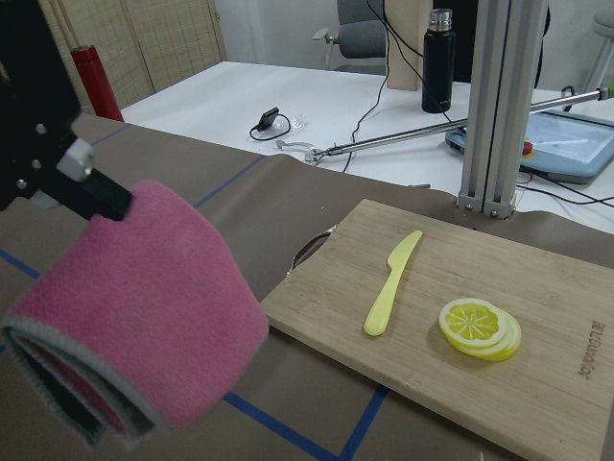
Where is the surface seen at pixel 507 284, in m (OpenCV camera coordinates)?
(0.213, 0.060, 0.474)

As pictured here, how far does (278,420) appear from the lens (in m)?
0.40

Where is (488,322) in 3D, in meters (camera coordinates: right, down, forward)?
(0.169, 0.087, 0.416)

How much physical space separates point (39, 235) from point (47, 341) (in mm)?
551

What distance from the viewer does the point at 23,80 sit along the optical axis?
215 mm

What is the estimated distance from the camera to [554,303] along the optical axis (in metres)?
0.45

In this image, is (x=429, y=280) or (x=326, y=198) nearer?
(x=429, y=280)

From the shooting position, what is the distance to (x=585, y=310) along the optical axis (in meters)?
0.43

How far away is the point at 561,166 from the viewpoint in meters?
0.80

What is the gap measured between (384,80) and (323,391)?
3.658 ft

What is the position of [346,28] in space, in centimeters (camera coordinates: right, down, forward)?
(20.4, -105.8, 233.9)

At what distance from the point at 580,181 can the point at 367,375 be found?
0.60 m

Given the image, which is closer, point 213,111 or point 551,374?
point 551,374

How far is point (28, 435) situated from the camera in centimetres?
41.9

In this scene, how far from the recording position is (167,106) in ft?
4.57

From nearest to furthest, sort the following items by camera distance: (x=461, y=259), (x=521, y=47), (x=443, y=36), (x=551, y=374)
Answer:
(x=551, y=374), (x=521, y=47), (x=461, y=259), (x=443, y=36)

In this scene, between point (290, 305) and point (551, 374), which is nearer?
point (551, 374)

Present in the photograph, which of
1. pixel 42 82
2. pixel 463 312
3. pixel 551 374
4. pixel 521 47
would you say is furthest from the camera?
pixel 521 47

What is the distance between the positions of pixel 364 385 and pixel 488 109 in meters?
0.34

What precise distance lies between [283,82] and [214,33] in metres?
1.02

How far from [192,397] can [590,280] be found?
16.56 inches

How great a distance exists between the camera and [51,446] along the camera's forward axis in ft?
1.34

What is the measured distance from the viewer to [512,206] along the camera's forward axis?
572mm
